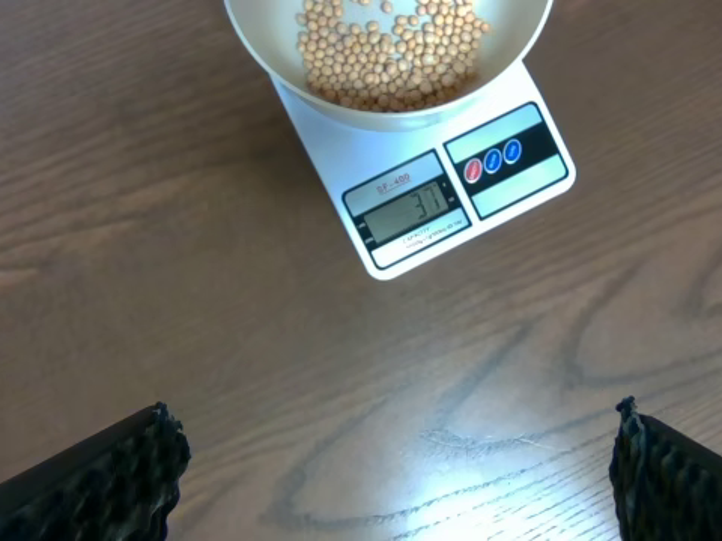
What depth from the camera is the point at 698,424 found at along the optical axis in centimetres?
30.1

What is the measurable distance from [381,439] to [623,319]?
0.179 metres

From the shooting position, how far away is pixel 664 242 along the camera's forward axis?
1.030 feet

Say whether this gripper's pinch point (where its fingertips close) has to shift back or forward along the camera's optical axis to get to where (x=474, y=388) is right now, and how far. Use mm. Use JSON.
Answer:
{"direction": "forward", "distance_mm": 219}

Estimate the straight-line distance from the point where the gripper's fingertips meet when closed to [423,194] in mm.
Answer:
233

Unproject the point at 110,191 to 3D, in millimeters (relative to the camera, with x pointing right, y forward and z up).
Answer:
(-168, 345, 53)

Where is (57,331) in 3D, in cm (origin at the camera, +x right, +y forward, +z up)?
(-19.8, 33.8, -4.0)

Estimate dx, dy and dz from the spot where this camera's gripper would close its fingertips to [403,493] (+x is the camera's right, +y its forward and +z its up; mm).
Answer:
(20, 216, -110)

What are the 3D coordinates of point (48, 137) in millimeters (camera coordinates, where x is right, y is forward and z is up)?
(-213, 352, 91)

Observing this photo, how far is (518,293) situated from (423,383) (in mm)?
87

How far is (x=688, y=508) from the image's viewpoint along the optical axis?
0.246ft

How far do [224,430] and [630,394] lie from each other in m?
0.266

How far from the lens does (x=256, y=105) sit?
1.127 ft

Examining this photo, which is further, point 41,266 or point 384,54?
point 41,266

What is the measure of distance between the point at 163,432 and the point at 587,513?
0.301 metres

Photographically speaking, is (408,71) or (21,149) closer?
(408,71)

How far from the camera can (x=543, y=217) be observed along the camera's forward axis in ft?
1.054

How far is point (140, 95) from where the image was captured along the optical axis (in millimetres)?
350

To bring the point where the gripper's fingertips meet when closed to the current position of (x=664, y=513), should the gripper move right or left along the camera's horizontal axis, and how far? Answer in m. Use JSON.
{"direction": "right", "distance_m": 0.046}

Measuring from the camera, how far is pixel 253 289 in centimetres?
33.1

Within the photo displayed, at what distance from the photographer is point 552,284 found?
0.317 meters

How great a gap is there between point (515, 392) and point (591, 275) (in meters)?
0.094

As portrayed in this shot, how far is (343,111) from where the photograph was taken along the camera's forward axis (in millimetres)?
231

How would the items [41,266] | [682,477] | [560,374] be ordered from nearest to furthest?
[682,477], [560,374], [41,266]

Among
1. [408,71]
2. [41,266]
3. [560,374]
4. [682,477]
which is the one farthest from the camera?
[41,266]

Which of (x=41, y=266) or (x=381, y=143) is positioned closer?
(x=381, y=143)

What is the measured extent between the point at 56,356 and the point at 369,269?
0.701 feet
